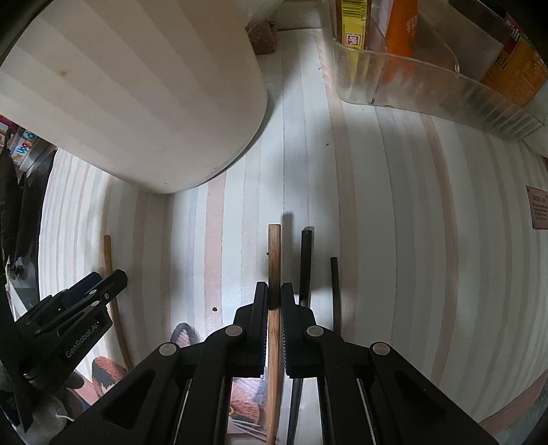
Q: How distant is point [451, 252] from the pale chopstick @ [109, 255]? No need to be exact.
A: ~14 inches
Q: Estimate the camera's range to the white container @ [135, 95]. No need to be exact.
A: ~3 inches
Q: Is the pale chopstick @ [109, 255] more remote from the camera than the brown wooden chopstick @ [274, 251]? Write 1 for yes and 0 for no.
A: 1
